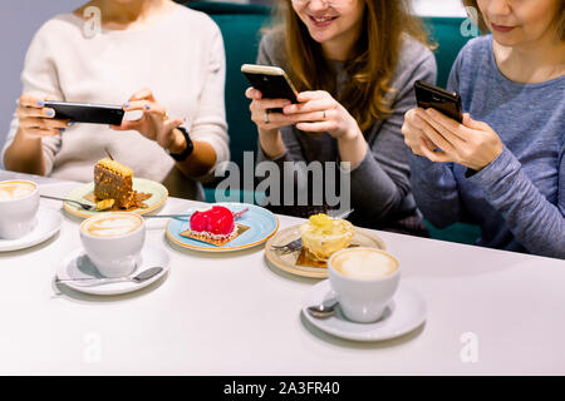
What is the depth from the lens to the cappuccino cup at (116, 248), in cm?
94.6
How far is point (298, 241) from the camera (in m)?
1.061
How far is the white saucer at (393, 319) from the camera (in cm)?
82.7
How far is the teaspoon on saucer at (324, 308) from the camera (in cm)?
84.9
